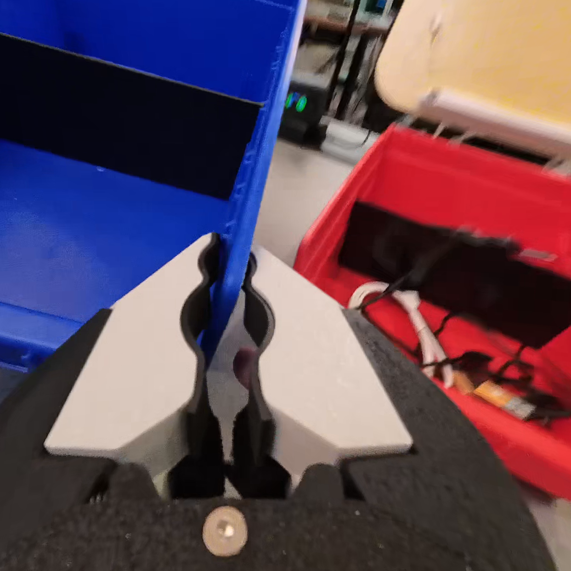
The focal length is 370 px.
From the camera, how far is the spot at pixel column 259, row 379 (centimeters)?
7.7
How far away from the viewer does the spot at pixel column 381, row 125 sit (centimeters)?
220.5
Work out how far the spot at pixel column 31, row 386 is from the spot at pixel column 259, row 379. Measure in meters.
0.046
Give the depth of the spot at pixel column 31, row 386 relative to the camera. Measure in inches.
2.7
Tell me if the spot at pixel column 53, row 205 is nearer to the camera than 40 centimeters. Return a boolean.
true
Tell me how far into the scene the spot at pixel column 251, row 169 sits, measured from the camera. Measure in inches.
6.0
